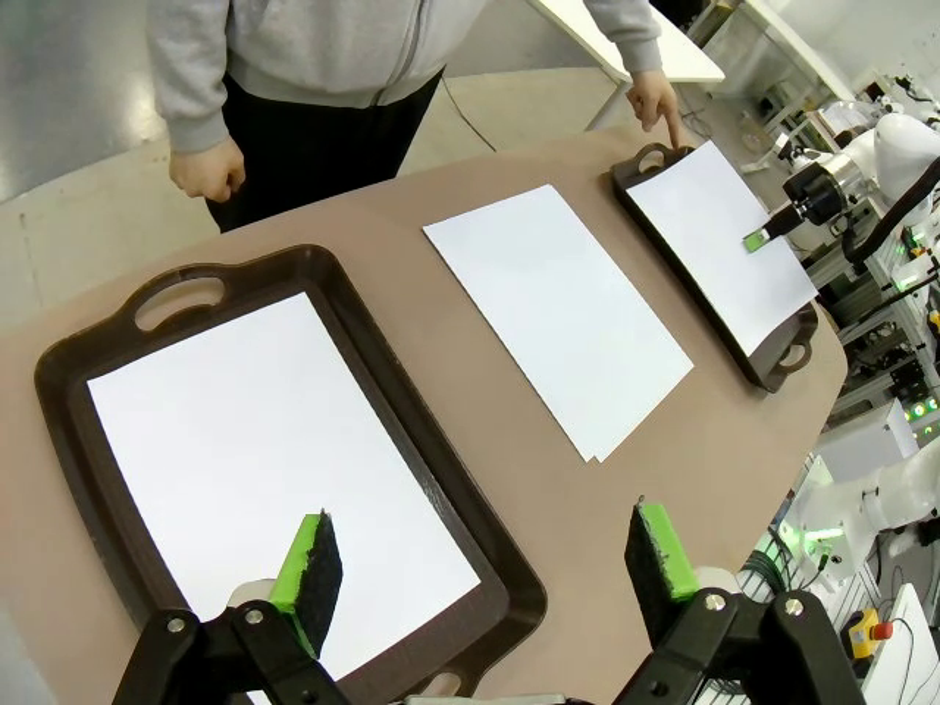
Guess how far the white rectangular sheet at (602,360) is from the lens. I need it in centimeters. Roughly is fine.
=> roughly 57 cm
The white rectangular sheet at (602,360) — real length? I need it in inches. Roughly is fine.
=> roughly 12 in
